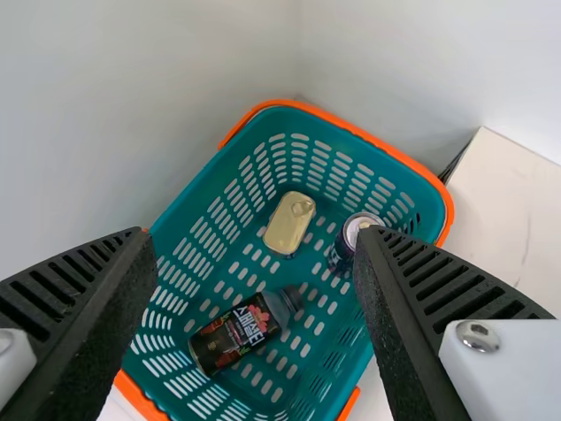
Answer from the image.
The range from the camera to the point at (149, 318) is 443 millimeters.
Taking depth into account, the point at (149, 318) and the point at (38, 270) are 390 millimeters apart.
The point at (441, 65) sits 453 millimeters from the camera.
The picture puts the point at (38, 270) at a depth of 88 millimeters.
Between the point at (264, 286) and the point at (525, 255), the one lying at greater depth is the point at (264, 286).
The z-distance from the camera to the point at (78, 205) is 399 millimeters.
